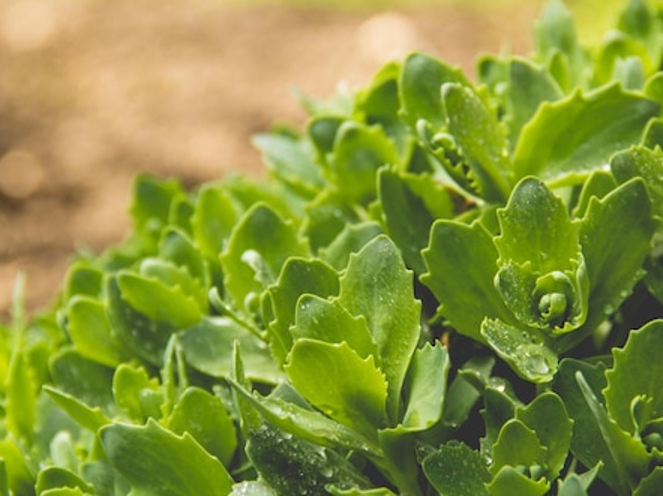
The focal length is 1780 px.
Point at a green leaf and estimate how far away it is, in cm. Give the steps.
Location: (384, 309)
Opposite edges: (371, 242), (399, 412)
Size in the image = sqrt((399 - 371)^2 + (412 - 242)^2) = 172 px
Physical size ≈ 4.7 cm
Depth = focal length * physical size / size in the image = 1780 * 4.7 / 172 = 48.6 cm
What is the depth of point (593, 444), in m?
0.48
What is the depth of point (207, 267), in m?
0.58
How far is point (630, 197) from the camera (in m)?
0.48
